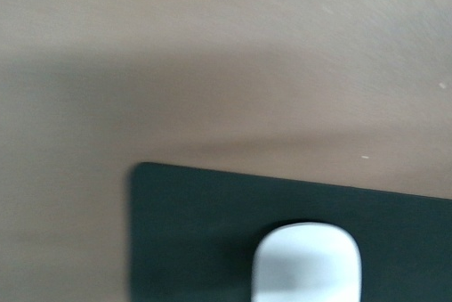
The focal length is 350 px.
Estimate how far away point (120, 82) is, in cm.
16.3
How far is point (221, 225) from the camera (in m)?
0.20
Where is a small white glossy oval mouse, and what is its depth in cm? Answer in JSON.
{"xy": [305, 300], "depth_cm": 19.3}
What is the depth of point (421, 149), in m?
0.18
